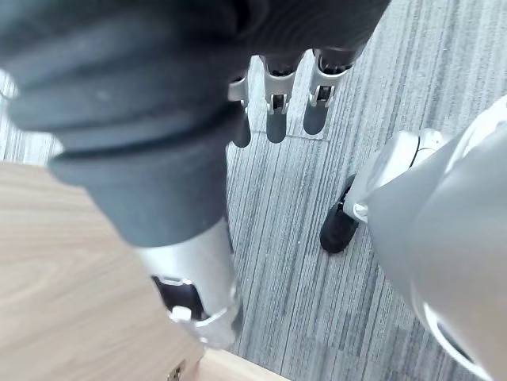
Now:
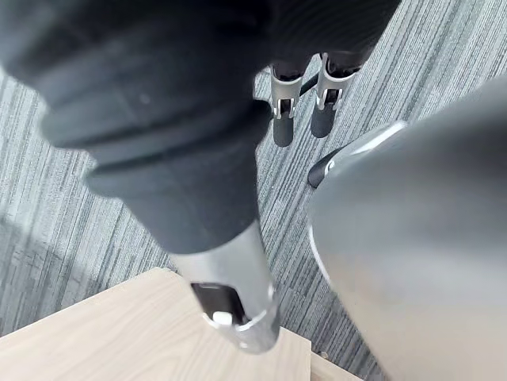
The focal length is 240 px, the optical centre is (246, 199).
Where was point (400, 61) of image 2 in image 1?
[403, 98]
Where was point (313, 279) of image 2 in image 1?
[363, 336]
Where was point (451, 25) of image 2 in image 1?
[449, 53]
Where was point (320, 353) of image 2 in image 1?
out of view
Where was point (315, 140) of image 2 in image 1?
[333, 189]
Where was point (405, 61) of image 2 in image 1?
[409, 97]
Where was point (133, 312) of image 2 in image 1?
out of view
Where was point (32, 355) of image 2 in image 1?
out of view
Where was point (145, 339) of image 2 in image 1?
out of view
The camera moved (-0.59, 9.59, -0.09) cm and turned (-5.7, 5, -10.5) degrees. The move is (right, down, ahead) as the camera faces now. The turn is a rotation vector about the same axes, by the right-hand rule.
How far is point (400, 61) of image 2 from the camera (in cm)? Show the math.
Same point in image 1: (403, 98)
Lens distortion: small
Without the rotation = (403, 98) rotated by (5.7, -5, 10.5) degrees = (398, 104)
Parallax in y = 104 - 61 = 43 px
Pixels from centre = 104 - 199 = -95 px
Depth = (focal length × move down - pixels from centre × move ahead) / parallax = (240 × 9.59 - (-95) × (-0.09)) / 43 = (2301.6 - 8.55) / 43 = 2293.05 / 43 = 53.3 cm
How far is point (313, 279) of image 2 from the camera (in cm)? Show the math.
Same point in image 1: (363, 336)
Lens distortion: small
Without the rotation = (363, 336) rotated by (5.7, -5, 10.5) degrees = (311, 318)
Parallax in y = 318 - 279 = 39 px
Pixels from centre = 318 - 199 = 119 px
Depth = (focal length × move down - pixels from centre × move ahead) / parallax = (240 × 9.59 - 119 × (-0.09)) / 39 = (2301.6 - (-10.71)) / 39 = 2312.31 / 39 = 59.3 cm
